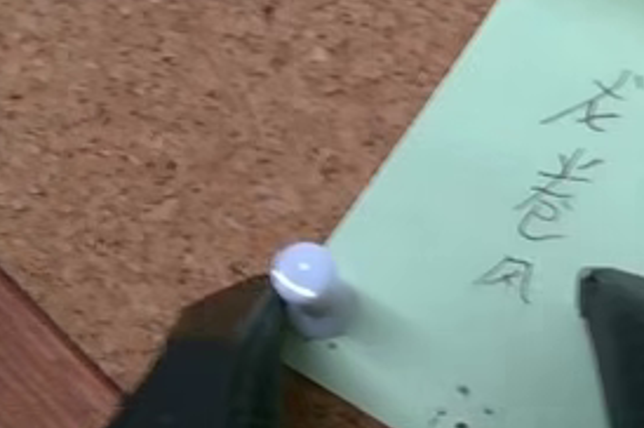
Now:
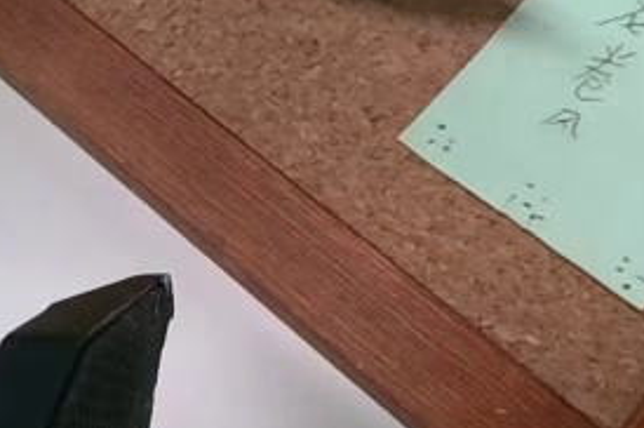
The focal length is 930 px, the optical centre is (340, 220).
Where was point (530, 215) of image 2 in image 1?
out of view
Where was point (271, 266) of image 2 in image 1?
out of view
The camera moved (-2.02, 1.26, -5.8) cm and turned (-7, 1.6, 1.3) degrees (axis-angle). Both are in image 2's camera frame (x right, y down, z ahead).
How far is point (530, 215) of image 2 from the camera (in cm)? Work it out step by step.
Same point in image 1: out of view, so can't triangulate
Depth: about 15.8 cm
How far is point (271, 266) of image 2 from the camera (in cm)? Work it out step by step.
Same point in image 1: out of view, so can't triangulate
Depth: about 15.5 cm
